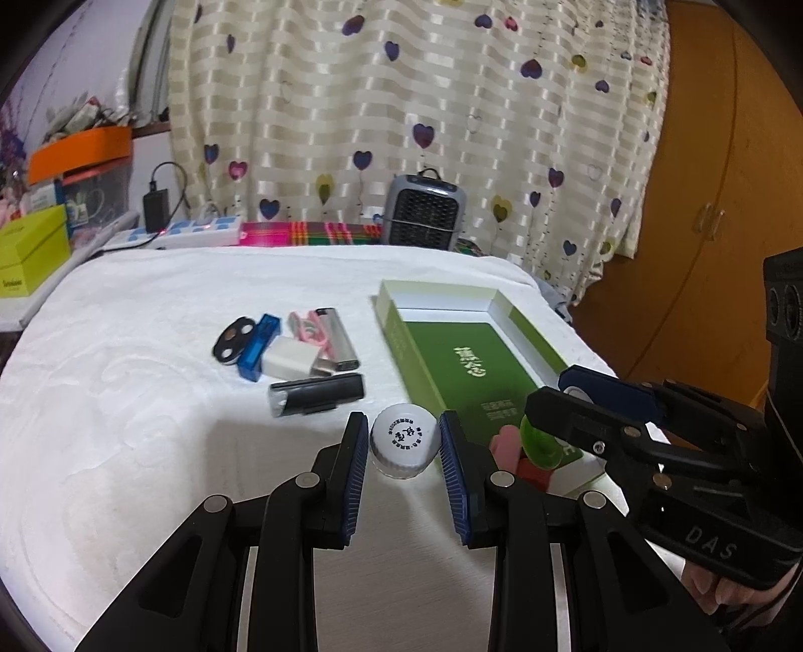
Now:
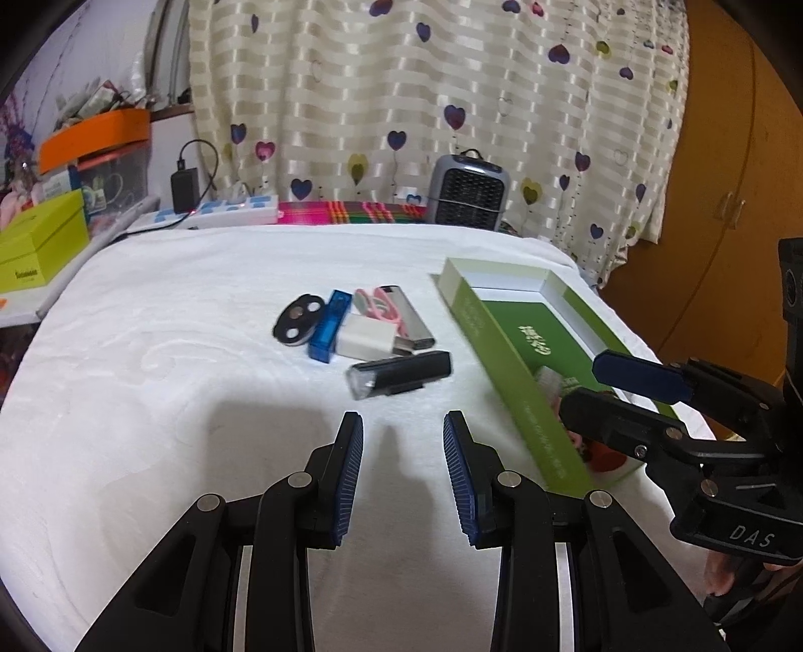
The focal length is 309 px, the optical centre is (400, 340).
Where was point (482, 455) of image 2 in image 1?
on the gripper
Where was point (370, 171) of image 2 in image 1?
[336, 191]
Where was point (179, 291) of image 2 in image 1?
[140, 310]
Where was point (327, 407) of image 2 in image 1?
[252, 422]
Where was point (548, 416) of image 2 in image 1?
hidden
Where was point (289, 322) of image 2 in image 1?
[225, 343]
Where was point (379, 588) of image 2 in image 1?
hidden
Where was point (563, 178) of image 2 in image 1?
[534, 195]
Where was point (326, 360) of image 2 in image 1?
[254, 379]
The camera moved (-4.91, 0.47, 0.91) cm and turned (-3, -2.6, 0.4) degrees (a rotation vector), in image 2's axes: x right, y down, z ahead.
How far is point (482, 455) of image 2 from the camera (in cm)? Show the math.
In image 1: it moves with the camera, so can't triangulate
Estimated depth ≈ 8.9 cm
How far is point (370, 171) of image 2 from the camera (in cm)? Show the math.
In image 1: (336, 191)
Lens distortion: too large to triangulate
Estimated depth ≈ 59.9 cm
